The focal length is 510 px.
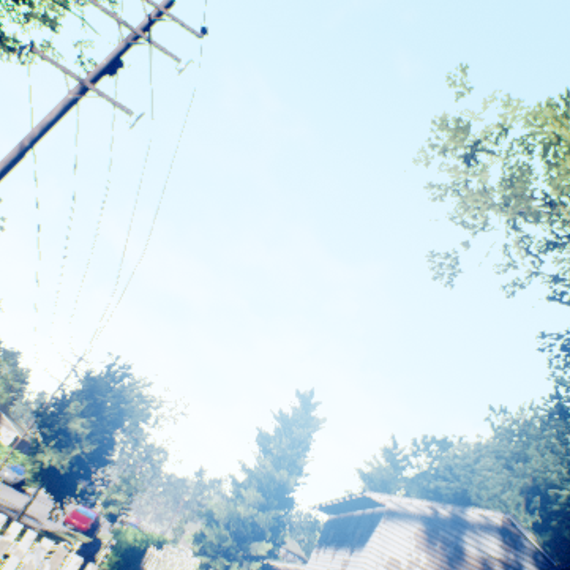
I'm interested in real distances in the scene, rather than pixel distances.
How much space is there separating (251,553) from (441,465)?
20377 millimetres

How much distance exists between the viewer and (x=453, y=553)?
20636 millimetres

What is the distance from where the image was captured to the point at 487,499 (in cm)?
3265

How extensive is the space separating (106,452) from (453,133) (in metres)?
19.4

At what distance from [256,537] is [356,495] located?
1141 inches

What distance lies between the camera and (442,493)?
35681 mm

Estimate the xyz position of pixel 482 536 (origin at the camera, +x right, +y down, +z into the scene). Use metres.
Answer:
(8.85, 11.26, 21.19)

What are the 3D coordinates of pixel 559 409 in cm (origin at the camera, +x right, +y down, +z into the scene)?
(2487, 1144, 4424)

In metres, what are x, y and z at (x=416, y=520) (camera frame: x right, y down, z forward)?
(5.80, 10.42, 21.02)

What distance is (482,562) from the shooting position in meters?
20.6

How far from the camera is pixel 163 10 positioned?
11240mm

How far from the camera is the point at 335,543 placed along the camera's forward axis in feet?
82.8

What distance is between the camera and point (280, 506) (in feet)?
159

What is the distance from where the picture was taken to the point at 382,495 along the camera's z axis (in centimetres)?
2071

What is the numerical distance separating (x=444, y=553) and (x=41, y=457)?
16.7 m

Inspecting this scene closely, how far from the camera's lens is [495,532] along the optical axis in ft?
70.0

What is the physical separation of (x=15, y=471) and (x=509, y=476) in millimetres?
39965
